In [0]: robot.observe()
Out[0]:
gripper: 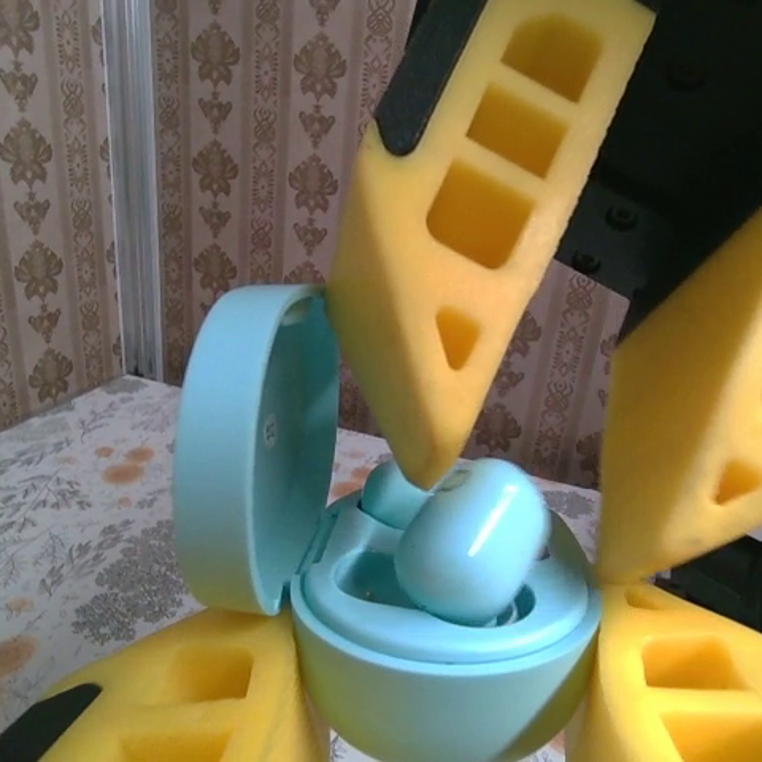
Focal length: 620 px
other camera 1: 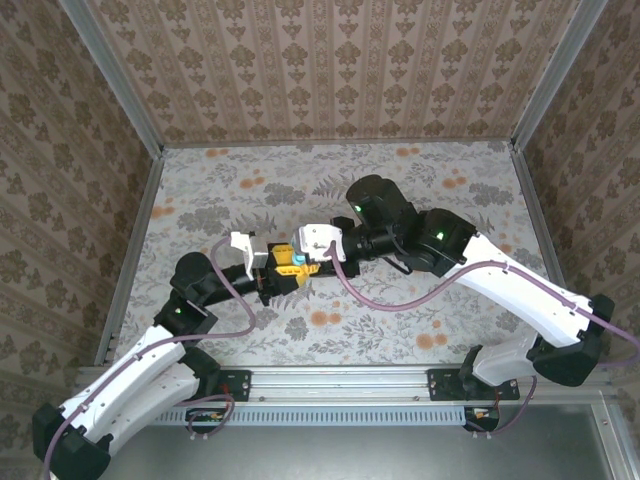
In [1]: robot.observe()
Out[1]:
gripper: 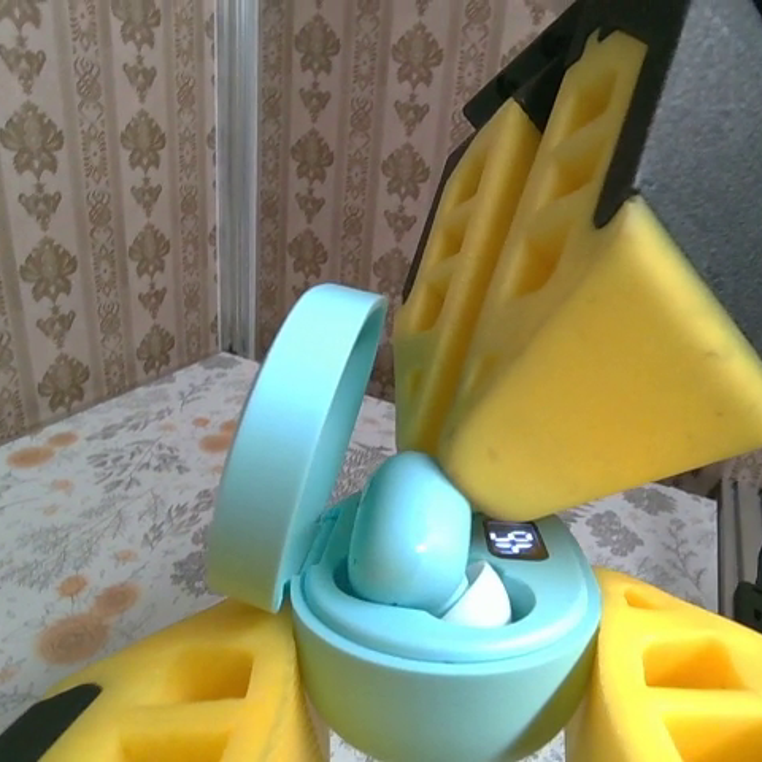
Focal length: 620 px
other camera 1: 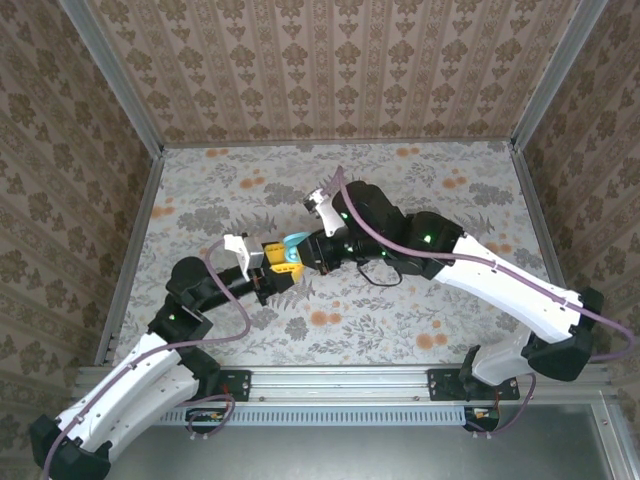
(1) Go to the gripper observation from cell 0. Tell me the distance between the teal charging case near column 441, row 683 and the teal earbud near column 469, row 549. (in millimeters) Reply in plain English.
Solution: Looks like 14 mm.
